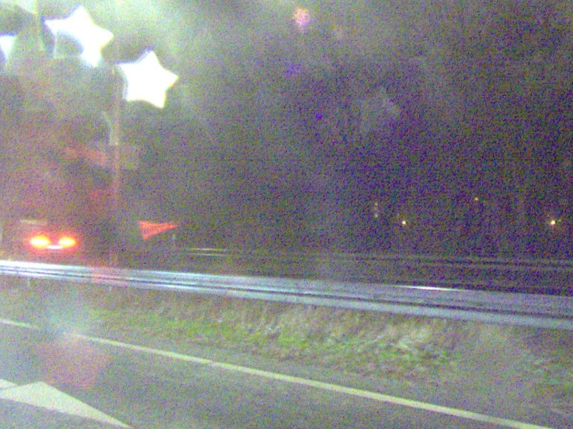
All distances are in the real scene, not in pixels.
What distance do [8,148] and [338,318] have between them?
4054 centimetres

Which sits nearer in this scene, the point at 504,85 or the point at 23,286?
the point at 23,286

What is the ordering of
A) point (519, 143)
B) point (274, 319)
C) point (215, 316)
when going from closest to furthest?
point (274, 319)
point (215, 316)
point (519, 143)

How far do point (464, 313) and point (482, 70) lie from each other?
17.3 metres

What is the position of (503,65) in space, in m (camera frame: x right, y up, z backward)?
(6.62, 4.43, -21.00)

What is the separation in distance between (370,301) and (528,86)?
57.5 feet

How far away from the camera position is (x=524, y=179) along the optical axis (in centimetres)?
2321

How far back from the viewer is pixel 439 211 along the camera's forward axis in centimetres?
2391

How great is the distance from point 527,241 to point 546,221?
1598 millimetres

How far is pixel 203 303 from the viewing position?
11015mm

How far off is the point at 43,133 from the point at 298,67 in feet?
54.0

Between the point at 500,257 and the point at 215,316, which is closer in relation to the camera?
the point at 215,316

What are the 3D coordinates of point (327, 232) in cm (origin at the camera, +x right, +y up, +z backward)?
(184, -76, -3035)

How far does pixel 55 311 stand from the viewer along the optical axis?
1186 centimetres

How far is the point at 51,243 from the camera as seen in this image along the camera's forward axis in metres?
29.7

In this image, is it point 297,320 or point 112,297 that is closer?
point 297,320

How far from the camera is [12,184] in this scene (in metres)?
46.9

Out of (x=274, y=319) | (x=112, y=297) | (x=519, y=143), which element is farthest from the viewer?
(x=519, y=143)

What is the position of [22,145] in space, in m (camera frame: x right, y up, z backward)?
(-15.55, 4.06, -44.61)

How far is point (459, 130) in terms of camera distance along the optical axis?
22.0 metres

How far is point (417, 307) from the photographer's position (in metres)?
7.27

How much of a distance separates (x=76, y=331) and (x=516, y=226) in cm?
1688

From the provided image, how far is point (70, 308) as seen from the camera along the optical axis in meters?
12.1
